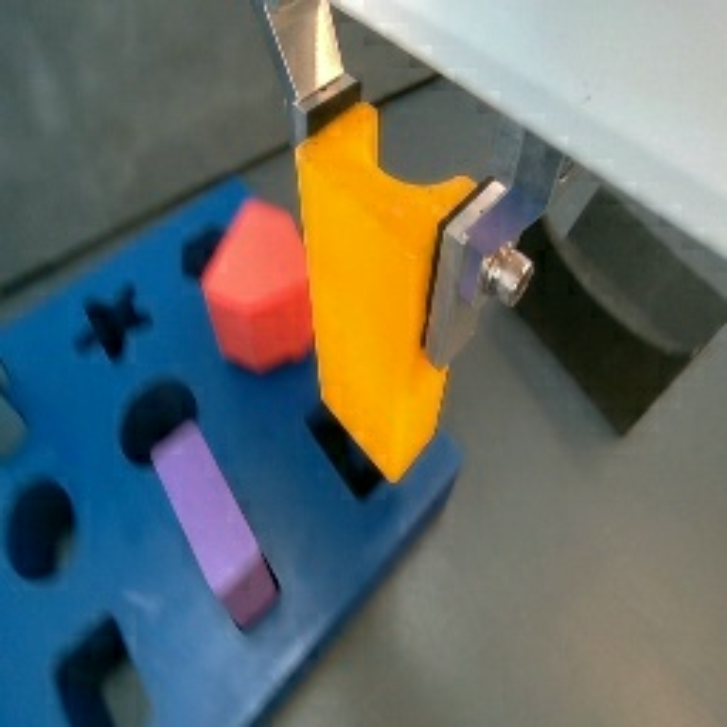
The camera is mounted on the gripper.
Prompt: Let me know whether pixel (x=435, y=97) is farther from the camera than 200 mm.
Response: Yes.

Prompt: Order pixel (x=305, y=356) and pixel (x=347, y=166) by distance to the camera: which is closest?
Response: pixel (x=347, y=166)

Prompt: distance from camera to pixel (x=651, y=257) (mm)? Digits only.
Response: 342

